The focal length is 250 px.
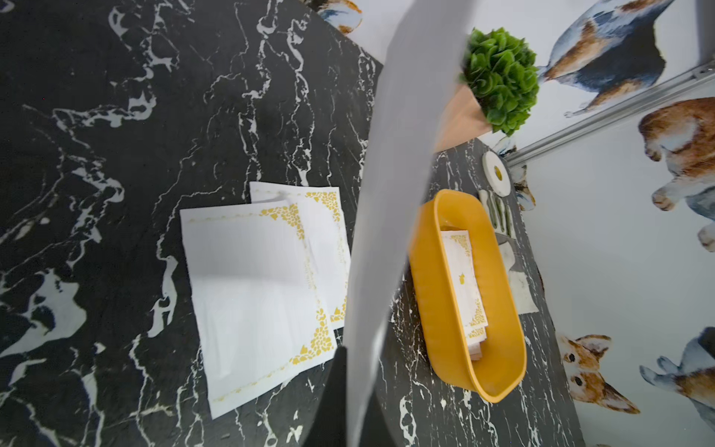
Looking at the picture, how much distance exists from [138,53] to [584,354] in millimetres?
939

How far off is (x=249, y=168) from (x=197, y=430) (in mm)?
196

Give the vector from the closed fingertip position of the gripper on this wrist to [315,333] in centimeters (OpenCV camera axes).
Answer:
(-3.1, 4.7, 13.1)

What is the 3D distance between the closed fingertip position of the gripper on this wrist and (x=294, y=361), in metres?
0.14

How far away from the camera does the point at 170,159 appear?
0.673 ft

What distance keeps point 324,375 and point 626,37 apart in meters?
0.75

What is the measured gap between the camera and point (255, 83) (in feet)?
0.91

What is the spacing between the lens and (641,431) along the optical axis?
508 mm

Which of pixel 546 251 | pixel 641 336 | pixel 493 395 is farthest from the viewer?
pixel 546 251

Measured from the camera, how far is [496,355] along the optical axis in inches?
14.15

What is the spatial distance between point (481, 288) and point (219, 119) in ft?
1.36

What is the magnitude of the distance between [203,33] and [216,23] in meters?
0.02

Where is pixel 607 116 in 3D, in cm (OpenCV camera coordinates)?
(64.9, -24.0, 62.6)

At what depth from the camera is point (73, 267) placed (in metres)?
0.15

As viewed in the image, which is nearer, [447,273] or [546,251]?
[447,273]

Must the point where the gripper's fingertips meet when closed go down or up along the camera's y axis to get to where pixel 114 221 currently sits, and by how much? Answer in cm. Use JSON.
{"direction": "up", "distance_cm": 4.8}

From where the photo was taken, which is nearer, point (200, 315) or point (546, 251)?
point (200, 315)

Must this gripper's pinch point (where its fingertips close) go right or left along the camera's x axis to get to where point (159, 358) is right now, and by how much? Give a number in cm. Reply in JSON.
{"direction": "left", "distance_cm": 12.7}

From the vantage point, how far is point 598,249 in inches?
24.09

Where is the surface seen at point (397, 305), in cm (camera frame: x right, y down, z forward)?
(6.0, 10.3, 31.4)

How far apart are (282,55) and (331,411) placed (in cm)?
35.4

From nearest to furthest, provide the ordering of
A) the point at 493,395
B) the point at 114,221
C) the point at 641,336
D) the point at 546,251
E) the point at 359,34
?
the point at 114,221 → the point at 493,395 → the point at 359,34 → the point at 641,336 → the point at 546,251

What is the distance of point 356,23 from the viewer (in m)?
0.43

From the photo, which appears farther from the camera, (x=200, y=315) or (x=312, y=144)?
(x=312, y=144)

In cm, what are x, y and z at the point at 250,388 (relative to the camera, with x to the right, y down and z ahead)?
(-7.4, 12.0, 18.8)

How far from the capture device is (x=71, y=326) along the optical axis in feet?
0.48

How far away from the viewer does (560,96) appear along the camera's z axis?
23.27 inches
